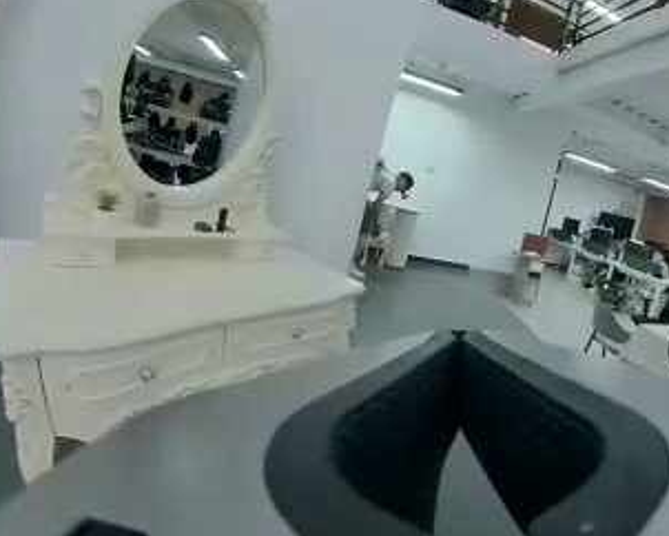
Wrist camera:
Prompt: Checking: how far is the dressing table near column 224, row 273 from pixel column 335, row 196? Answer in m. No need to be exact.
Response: 0.6 metres

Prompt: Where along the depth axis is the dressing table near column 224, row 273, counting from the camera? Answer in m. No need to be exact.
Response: 1.0 metres

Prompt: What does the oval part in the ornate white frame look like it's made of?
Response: Mirrored glass

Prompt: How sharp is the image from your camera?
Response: It is rather soft and low in detail, especially in the background.

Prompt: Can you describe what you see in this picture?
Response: I see an ornate white vanity with an oval mirror beside my dark gripper, with a bright open office and a person leaning over a white counter in the background.

